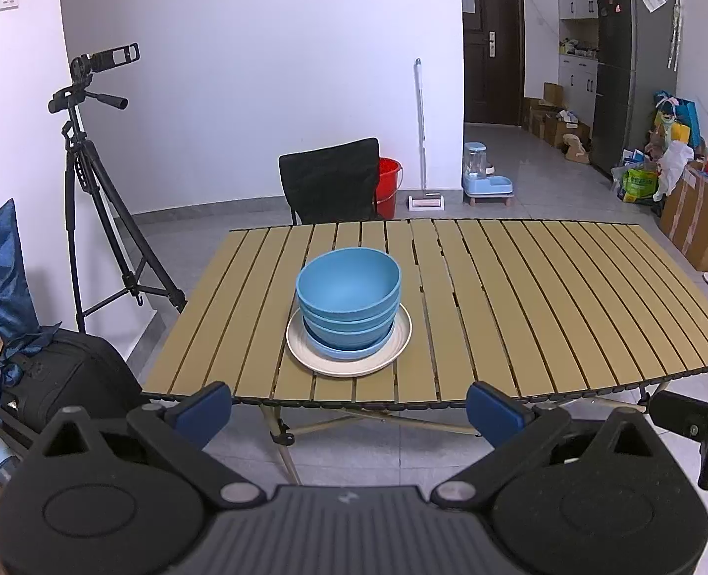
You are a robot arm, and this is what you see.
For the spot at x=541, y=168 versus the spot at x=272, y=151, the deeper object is the spot at x=541, y=168.
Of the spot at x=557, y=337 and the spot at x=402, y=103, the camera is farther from the spot at x=402, y=103.
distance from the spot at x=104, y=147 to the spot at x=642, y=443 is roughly 2.65 meters
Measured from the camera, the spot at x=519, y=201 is 2.06 meters away.
